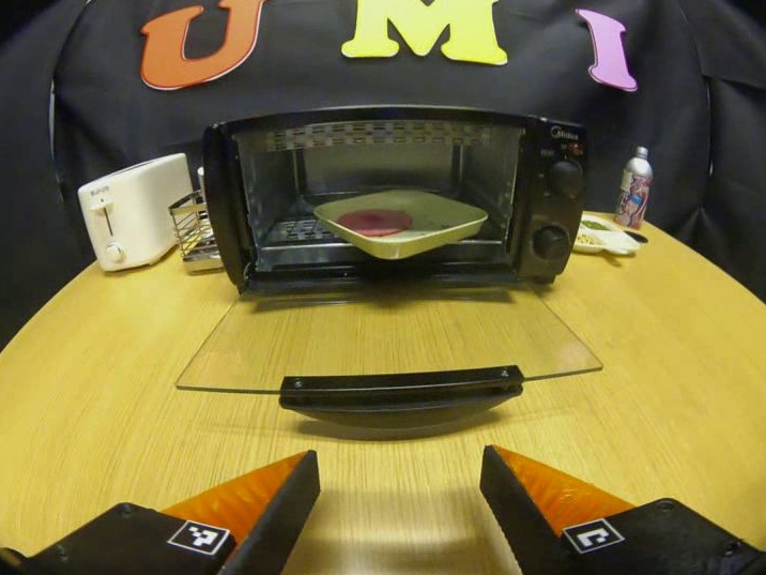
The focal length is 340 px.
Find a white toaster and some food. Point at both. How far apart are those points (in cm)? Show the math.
White toaster: pixel (128, 197), depth ≈ 30.1 cm
Food: pixel (366, 222), depth ≈ 31.0 cm
Difference in the image plane ≈ 31.7 cm
Depth difference = 31.0 - 30.1 = 0.9 cm
Straight-line distance = sqrt(difference in the image plane^2 + depth difference^2) = sqrt(31.7^2 + 0.9^2) = 31.7 cm
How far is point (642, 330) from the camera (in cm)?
26.9
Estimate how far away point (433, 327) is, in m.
0.275
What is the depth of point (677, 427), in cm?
17.6
